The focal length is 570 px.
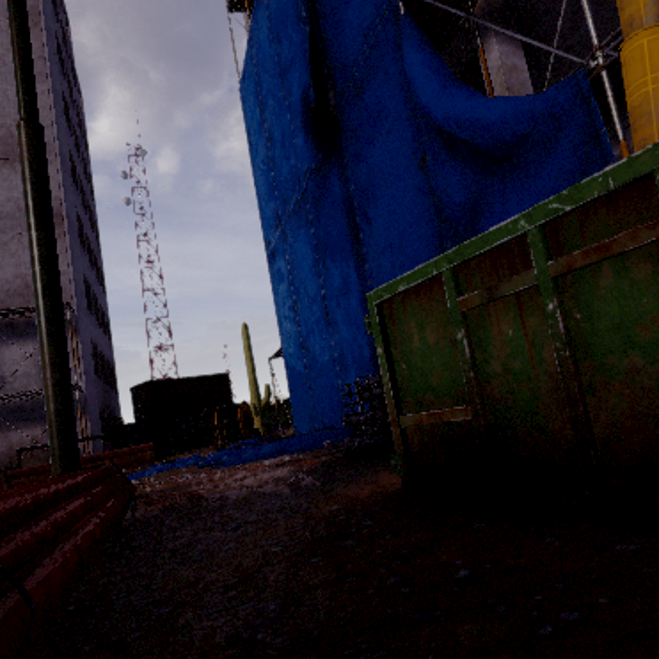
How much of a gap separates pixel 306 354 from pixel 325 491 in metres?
14.3

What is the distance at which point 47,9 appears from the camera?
1382 inches

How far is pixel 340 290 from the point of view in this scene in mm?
15704

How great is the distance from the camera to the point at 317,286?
17.9 meters

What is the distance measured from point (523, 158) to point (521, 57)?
465cm

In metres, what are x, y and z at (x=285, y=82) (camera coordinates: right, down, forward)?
(-1.24, -7.45, 17.27)

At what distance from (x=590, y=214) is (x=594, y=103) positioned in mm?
3908

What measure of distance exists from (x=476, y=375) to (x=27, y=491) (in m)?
2.56

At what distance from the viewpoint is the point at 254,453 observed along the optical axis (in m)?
15.0

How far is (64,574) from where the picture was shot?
8.71 ft

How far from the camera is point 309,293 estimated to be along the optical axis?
18940 millimetres

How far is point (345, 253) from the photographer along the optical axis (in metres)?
14.8

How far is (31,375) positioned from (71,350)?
9.01 ft

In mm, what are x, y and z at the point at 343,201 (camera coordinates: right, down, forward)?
(435, -3256, 14429)

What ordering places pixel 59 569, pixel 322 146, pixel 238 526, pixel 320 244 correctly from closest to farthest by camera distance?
1. pixel 59 569
2. pixel 238 526
3. pixel 322 146
4. pixel 320 244

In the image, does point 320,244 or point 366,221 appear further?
point 320,244

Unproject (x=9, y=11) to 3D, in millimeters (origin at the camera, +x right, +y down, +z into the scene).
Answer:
(-4702, -4777, 9140)

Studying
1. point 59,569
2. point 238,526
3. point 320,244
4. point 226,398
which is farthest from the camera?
point 226,398

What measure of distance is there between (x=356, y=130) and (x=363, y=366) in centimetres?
578

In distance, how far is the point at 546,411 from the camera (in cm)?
312

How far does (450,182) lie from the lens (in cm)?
894

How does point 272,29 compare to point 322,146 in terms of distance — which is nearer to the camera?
point 322,146
